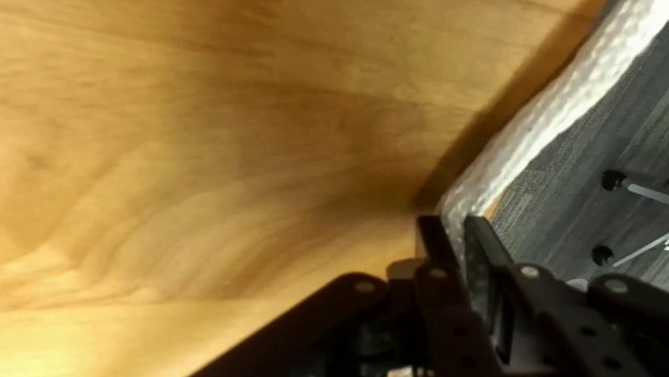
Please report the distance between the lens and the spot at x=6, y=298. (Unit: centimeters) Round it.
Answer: 15 centimeters
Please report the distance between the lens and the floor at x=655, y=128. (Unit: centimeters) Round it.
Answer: 156 centimeters
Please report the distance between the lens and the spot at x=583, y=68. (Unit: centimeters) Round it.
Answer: 15 centimeters
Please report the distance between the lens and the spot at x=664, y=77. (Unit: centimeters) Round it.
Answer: 144 centimeters
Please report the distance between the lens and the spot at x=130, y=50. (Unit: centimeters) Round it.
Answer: 12 centimeters
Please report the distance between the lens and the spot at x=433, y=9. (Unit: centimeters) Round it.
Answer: 13 centimeters
